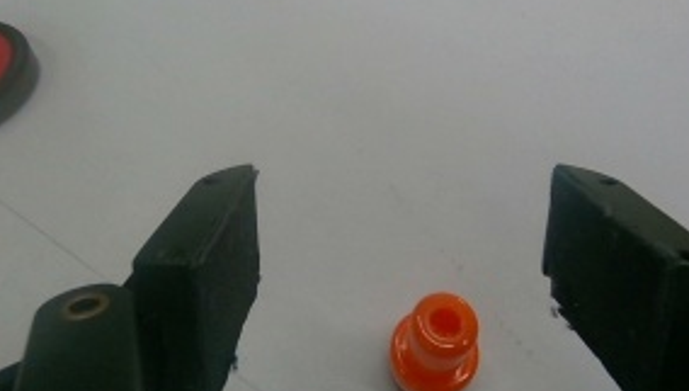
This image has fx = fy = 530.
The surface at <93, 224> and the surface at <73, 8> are 13.6 cm apart.
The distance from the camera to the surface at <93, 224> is 19.9 cm.
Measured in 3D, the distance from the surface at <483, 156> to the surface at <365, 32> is 8.9 cm.
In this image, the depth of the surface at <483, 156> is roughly 21.2 cm.
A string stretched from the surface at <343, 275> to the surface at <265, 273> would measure 2.7 cm.
